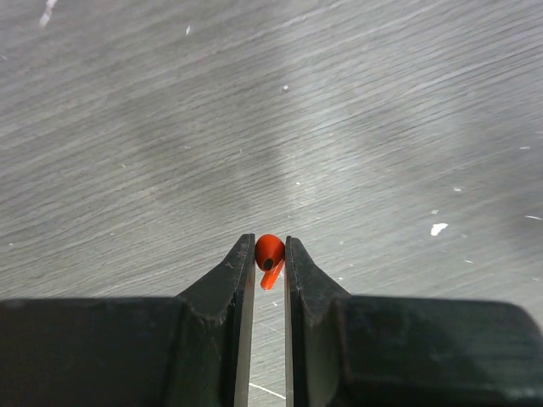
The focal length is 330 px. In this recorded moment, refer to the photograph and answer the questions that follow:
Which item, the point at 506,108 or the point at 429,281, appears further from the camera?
the point at 429,281

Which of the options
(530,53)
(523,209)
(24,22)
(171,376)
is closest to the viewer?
(171,376)

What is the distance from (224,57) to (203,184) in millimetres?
68

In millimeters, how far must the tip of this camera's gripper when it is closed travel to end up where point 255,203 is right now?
48

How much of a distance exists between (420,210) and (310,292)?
0.148m

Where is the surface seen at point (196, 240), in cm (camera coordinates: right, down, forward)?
(-4.5, 2.1, 20.0)

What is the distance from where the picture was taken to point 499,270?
0.228 metres

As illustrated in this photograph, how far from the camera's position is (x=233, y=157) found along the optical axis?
18.3cm

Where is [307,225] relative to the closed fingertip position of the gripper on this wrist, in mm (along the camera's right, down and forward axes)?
(24, -5, 53)

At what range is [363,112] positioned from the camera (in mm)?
179

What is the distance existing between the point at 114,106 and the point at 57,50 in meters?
0.034

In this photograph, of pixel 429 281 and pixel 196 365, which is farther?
pixel 429 281

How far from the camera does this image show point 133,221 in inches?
7.56

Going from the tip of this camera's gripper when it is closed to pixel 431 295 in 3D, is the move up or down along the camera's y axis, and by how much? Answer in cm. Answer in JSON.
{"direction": "down", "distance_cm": 4.7}

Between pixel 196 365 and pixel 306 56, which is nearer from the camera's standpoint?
pixel 196 365

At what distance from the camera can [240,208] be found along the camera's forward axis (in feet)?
0.637

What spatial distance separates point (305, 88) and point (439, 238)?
5.09 inches

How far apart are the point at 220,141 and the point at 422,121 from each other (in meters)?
0.112

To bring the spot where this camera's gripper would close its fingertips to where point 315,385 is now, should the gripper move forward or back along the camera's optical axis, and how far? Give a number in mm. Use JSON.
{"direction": "back", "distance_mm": 92}

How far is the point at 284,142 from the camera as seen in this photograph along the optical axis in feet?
0.596

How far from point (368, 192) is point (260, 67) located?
0.308 ft

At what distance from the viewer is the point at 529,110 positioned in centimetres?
18.6

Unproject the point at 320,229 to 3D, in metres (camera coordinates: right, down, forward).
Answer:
(0.030, 0.015, 0.204)

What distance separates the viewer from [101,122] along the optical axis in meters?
0.170

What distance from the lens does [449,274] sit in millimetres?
226

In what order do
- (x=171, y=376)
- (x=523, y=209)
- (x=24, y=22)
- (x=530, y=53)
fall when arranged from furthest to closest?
(x=523, y=209) > (x=530, y=53) > (x=24, y=22) > (x=171, y=376)

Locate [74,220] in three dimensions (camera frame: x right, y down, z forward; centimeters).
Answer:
(-11.3, 0.9, 18.8)
